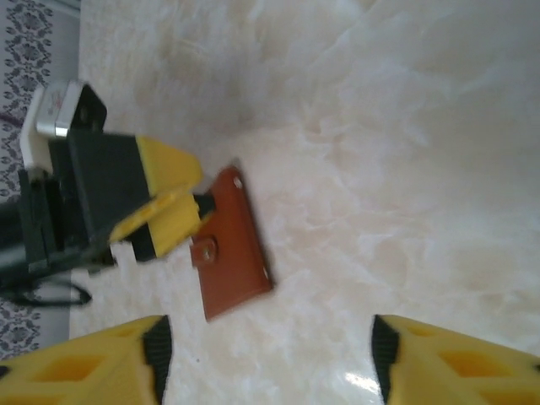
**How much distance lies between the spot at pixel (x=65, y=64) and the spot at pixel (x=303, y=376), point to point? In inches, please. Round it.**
29

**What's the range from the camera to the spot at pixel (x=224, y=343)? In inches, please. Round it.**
11

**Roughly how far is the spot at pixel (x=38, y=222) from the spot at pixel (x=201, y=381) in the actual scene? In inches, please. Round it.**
8

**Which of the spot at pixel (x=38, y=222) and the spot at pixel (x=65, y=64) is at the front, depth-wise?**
spot at pixel (x=38, y=222)

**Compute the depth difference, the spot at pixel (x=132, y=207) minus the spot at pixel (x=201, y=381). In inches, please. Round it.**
-6

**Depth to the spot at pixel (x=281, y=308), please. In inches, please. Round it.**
9

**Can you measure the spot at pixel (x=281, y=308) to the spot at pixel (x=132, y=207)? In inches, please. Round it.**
5

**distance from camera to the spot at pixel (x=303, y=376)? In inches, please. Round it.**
9

